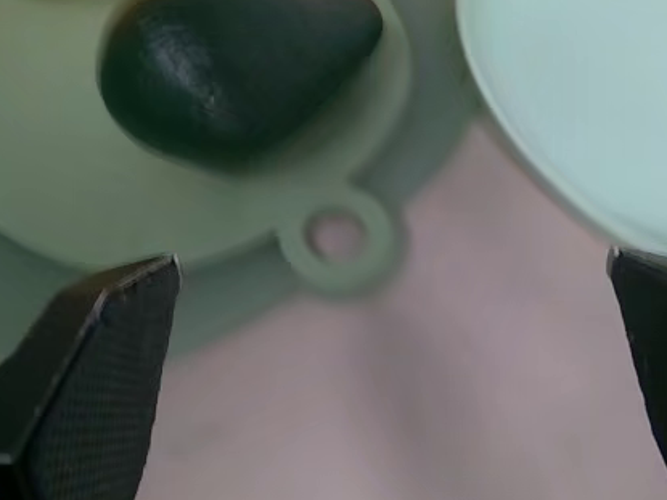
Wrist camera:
Operator: I need the actual distance from the surface at 341,81 to the avocado at 232,58, not the on-screen one.
Robot: Around 1.5 inches
Operator: Any idea how far the surface at 486,76 is from the surface at 77,306?
Robot: Around 6.6 inches
Operator: How far would I have to move to get from the surface at 516,386 to the surface at 317,251 in a straight line?
Robot: Around 2.7 inches
Operator: Guess how far the avocado at 232,58 is from the lens.
Robot: Around 6.6 inches
Operator: From the camera, how far is the surface at 341,81?
Robot: Around 7.5 inches
Operator: So how far is the surface at 389,50 from the surface at 145,40?
Robot: Around 3.7 inches
